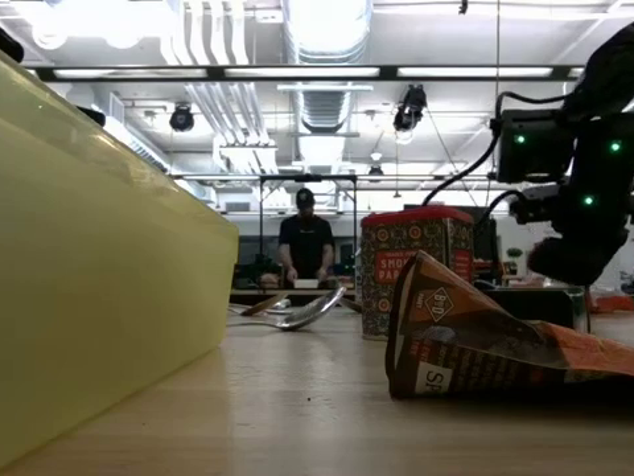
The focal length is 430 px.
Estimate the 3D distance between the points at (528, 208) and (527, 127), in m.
0.091
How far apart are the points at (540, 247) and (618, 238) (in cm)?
12.6
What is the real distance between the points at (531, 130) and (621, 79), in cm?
8.4
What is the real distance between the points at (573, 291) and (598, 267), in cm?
11.4
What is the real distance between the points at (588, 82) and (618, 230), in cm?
15.5
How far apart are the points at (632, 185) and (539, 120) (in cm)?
11.0
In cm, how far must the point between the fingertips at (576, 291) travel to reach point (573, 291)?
0.7
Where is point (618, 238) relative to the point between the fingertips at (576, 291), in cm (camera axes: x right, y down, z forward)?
2.9, -6.4, -3.2
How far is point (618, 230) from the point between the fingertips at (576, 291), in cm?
10.7
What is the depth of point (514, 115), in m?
0.459
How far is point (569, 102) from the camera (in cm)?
41.6
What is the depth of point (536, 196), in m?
0.494
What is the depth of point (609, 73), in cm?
40.2
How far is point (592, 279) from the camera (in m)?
0.414
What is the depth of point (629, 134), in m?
0.401
